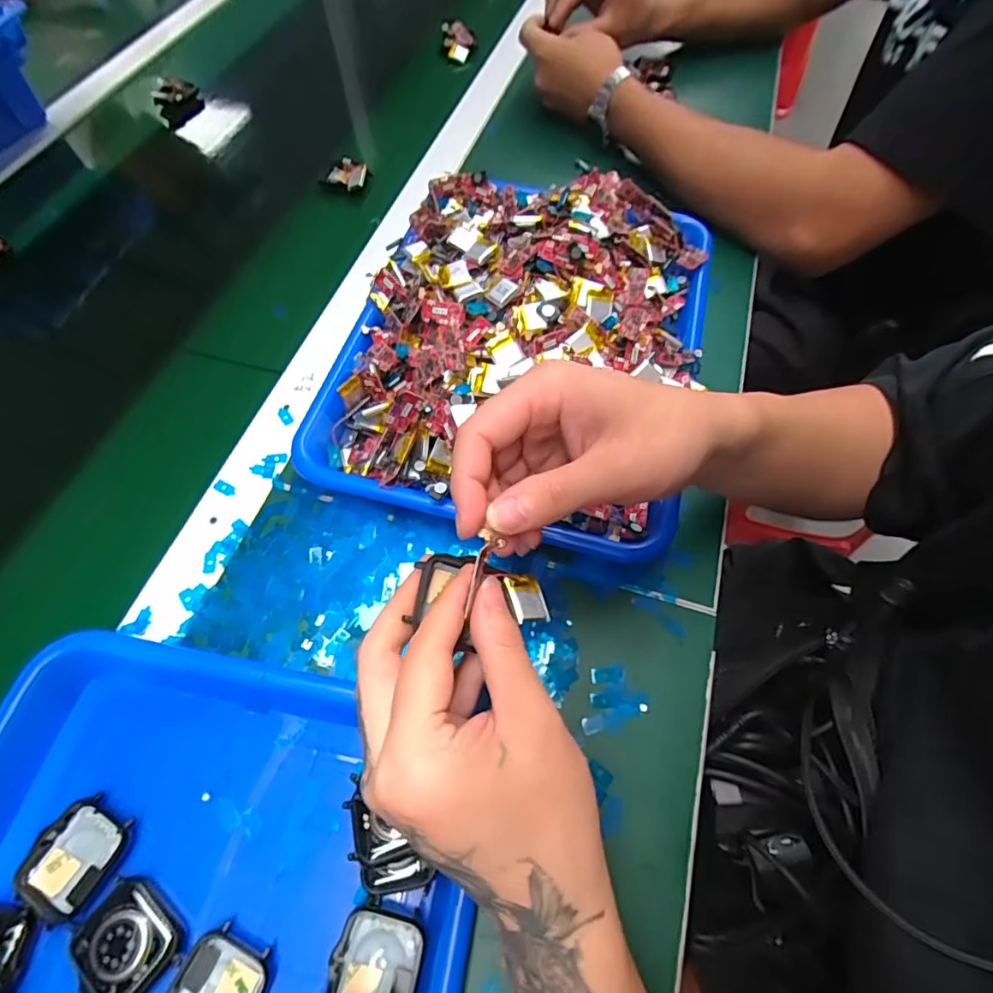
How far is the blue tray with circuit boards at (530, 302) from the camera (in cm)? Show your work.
Edge pixels: (299, 427), (678, 522)
Actual size ≈ 28.9 cm
Size in pixels = √((678 − 299)² + (522 − 427)²) = 391 px
Focal length ≈ 530 px
Depth = focal length × actual size ÷ size in pixels = 530 × 28.9 ÷ 391 = 39.2 cm
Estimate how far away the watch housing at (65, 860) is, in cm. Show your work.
Edge pixels: (111, 811), (31, 909)
Actual size ≈ 6.1 cm
Size in pixels = √((111 − 31)² + (909 − 811)²) = 127 px
Depth = focal length × actual size ÷ size in pixels = 530 × 6.1 ÷ 127 = 25.5 cm
